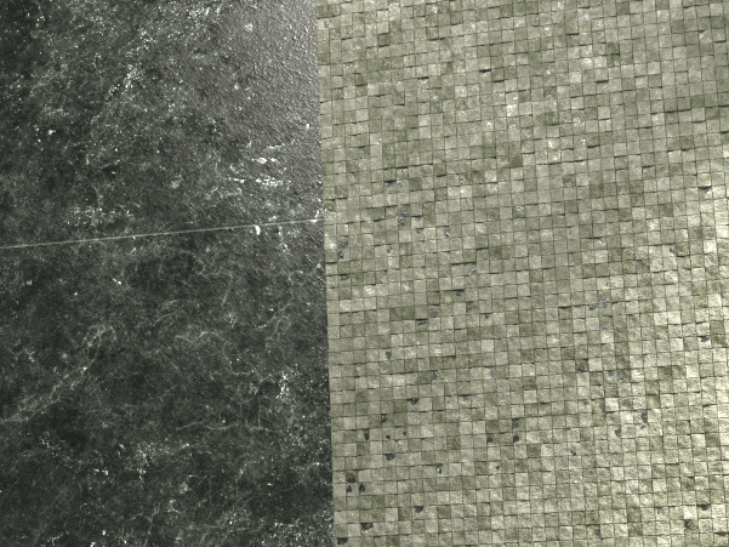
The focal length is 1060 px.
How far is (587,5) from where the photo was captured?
1644mm

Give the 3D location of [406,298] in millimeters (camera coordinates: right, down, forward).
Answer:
(67, 40, 1663)

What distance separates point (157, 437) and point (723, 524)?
90 cm

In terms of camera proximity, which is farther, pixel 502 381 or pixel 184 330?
pixel 184 330

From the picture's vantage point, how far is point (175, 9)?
6.18 ft

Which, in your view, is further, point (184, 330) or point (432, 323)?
point (184, 330)

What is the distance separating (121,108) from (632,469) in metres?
1.04

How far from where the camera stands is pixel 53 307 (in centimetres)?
186

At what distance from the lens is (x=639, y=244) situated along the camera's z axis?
5.11 feet

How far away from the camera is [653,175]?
5.15 ft

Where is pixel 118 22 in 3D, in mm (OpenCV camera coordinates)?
(-409, -425, 1915)

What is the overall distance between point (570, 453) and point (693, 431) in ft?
0.61

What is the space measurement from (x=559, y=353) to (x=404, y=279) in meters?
0.27

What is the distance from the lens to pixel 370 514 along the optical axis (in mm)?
1628

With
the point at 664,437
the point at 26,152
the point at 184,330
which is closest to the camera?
the point at 664,437

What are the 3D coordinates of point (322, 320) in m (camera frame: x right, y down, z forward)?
(-0.06, 0.08, 1.71)

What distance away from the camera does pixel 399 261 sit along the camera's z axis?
1680 millimetres

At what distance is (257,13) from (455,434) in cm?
78

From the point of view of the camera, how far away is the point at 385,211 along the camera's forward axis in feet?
5.58

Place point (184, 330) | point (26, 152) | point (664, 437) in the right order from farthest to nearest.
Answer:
point (26, 152) > point (184, 330) > point (664, 437)

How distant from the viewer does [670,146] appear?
1566 millimetres

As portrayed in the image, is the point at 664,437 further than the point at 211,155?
No

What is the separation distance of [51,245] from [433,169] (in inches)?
26.2
